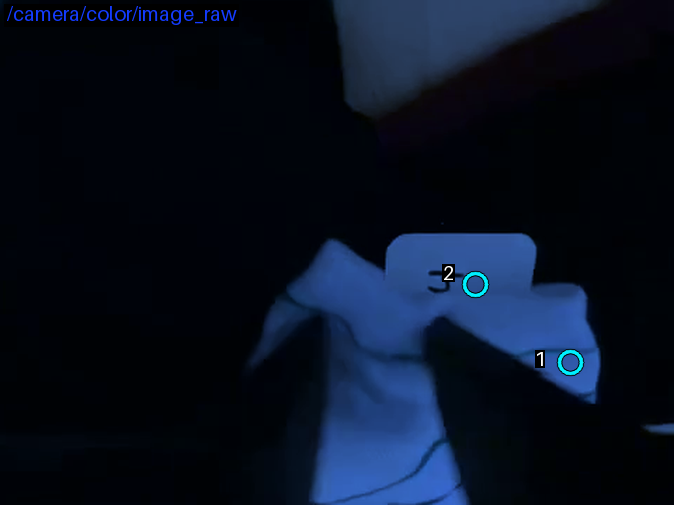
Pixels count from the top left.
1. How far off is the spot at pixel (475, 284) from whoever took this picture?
Approximately 11.5 centimeters
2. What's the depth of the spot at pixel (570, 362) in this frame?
Approximately 12.0 centimeters
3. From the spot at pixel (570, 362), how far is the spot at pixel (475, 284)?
Approximately 3.5 centimeters
